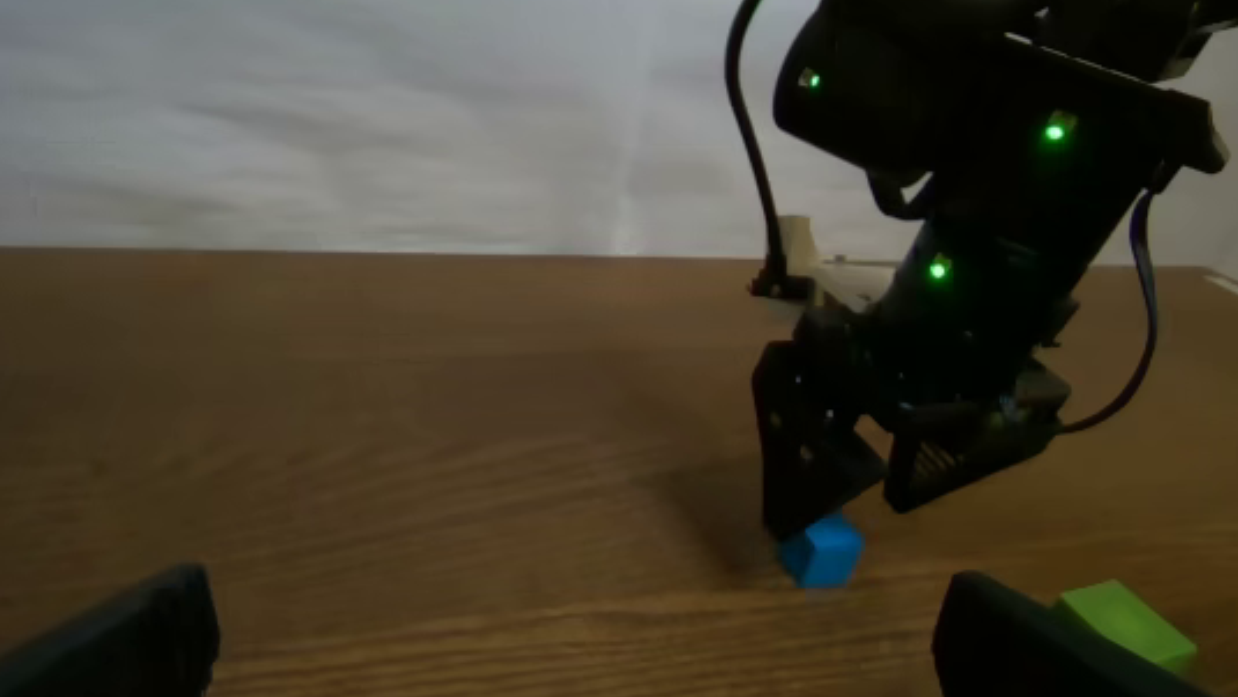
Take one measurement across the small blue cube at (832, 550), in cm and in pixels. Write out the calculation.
Actual size: about 3.7 cm
Edge pixels: (792, 575), (859, 535)
Size in pixels = sqrt((859 - 792)^2 + (575 - 535)^2) = 78 px
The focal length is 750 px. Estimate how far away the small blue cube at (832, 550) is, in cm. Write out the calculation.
Distance = focal length * actual size / size in pixels = 750 * 3.7 / 78 = 35.6 cm
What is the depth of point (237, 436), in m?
0.400
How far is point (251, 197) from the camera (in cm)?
58.2
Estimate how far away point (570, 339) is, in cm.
54.6
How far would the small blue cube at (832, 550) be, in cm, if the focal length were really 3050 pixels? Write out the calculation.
Distance = focal length * actual size / size in pixels = 3050 * 3.7 / 78 = 144.7 cm
